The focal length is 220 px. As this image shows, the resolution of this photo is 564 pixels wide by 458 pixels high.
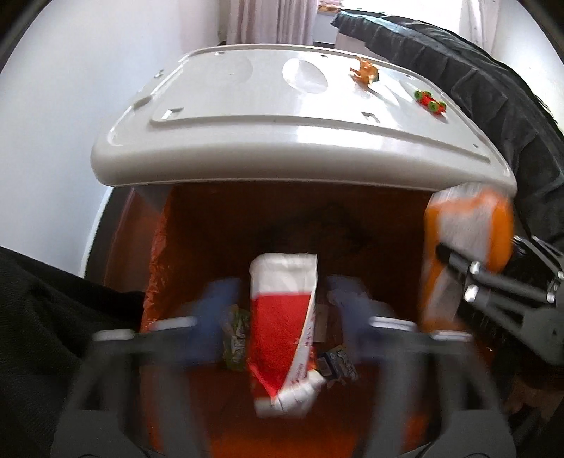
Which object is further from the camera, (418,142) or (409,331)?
(418,142)

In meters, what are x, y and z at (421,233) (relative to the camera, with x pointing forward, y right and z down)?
(0.276, 0.204, 0.006)

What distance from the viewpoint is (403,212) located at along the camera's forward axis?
0.243 metres

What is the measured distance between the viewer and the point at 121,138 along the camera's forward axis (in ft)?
0.569

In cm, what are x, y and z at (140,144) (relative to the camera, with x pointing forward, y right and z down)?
(16.2, -13.6, -8.0)

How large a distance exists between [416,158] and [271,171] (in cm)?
14.1

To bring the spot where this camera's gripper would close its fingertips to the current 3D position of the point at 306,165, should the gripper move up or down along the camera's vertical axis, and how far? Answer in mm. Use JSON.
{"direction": "up", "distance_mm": 86}

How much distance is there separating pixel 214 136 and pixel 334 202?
138 mm

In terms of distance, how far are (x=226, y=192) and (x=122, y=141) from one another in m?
0.134

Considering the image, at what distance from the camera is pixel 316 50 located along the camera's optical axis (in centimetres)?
38.3

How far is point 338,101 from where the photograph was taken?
23.2 centimetres

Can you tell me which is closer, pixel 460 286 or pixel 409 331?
pixel 409 331

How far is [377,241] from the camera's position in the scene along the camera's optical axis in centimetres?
30.5

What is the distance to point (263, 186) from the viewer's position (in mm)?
203

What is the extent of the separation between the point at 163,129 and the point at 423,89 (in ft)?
1.718

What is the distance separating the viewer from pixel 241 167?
0.165 meters

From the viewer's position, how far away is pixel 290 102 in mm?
219

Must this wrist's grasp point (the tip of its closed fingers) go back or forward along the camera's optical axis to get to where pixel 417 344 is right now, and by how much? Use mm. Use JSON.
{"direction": "back", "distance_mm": 72}

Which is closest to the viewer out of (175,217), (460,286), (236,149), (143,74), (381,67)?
(460,286)

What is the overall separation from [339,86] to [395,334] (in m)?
0.326

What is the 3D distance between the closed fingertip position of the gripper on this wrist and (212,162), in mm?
108

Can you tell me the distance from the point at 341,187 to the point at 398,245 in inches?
7.12

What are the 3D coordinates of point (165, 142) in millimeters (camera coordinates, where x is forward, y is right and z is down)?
(164, -107, -79)

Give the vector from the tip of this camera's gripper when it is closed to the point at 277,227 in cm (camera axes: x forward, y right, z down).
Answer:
(13.7, -0.8, -3.7)

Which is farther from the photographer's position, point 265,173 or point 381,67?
point 381,67

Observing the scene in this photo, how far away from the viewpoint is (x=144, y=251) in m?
0.474

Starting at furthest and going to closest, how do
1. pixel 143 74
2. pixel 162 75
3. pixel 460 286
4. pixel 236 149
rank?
pixel 143 74 > pixel 162 75 > pixel 236 149 > pixel 460 286
